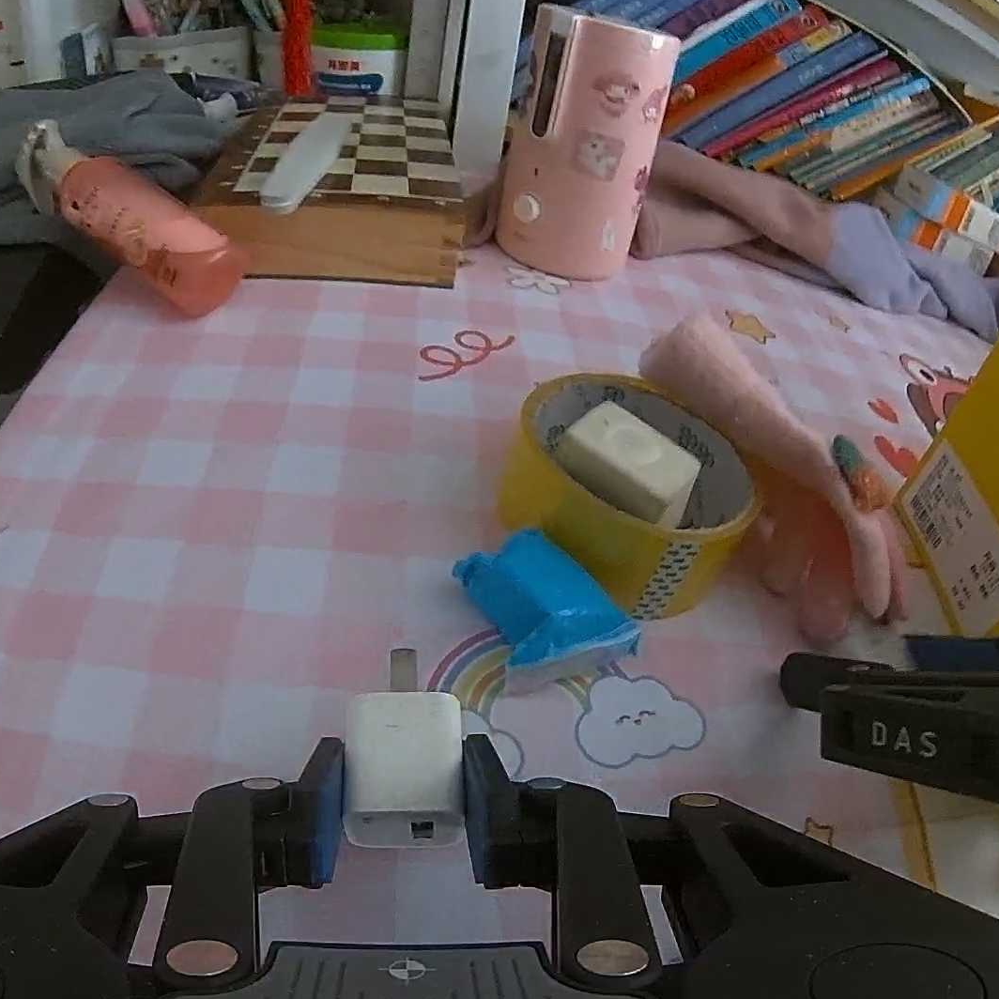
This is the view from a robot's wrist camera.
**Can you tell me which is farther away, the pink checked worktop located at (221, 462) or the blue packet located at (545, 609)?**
The pink checked worktop.

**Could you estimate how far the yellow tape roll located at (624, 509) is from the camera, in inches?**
Around 8.2 inches.

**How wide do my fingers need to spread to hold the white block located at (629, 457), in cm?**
Around 4.5 centimeters.

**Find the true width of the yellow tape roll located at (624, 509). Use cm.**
Around 8.1 centimeters.

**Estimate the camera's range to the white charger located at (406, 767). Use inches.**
Around 5.2 inches.

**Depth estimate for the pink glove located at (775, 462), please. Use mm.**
Around 213 millimeters.

